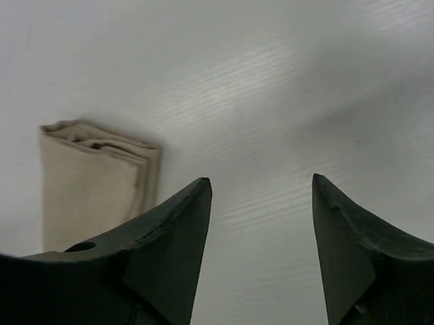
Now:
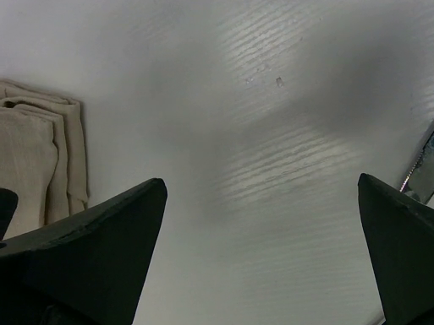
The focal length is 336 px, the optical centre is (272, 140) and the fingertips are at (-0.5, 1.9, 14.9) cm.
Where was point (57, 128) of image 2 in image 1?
[141, 171]
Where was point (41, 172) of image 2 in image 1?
[122, 211]
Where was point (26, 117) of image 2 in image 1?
[116, 160]
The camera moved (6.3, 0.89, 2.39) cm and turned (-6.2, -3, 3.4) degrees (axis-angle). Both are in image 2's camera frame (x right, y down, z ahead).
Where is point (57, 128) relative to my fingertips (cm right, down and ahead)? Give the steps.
In image 1: (141, 171)
Lens distortion: small
Without the rotation = (141, 171) rotated by (6.2, 3, -3.4) degrees = (162, 141)
Shift in x = 162 - 57 = 105 px
Pixels from centre = 162 - 272 = -110 px
Depth = (focal length * move right - pixels from centre * move ahead) / shift = (336 * 6.3 - (-110) * 2.39) / 105 = (2116.8 - (-262.9)) / 105 = 2379.7 / 105 = 22.7 cm
Right of the camera ≈ -14.8 cm
Down from the camera ≈ -0.8 cm
Offset = (right, down, depth) - fingertips = (-14.8, -0.8, 22.7) - (-0.5, 1.9, 14.9) = (-14.3, -2.7, 7.8) cm
Would the fingertips close on that exact spot? no
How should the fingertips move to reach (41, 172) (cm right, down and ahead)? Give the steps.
In image 1: (122, 211)
Lens distortion: small
Without the rotation = (122, 211) rotated by (6.2, 3, -3.4) degrees = (148, 181)
Shift in x = 148 - 41 = 107 px
Pixels from centre = 148 - 272 = -124 px
Depth = (focal length * move right - pixels from centre * move ahead) / shift = (336 * 6.3 - (-124) * 2.39) / 107 = (2116.8 - (-296.36)) / 107 = 2413.16 / 107 = 22.6 cm
Right of the camera ≈ -15.8 cm
Down from the camera ≈ 2.2 cm
Offset = (right, down, depth) - fingertips = (-15.8, 2.2, 22.6) - (-0.5, 1.9, 14.9) = (-15.3, 0.3, 7.7) cm
Would the fingertips close on that exact spot? no
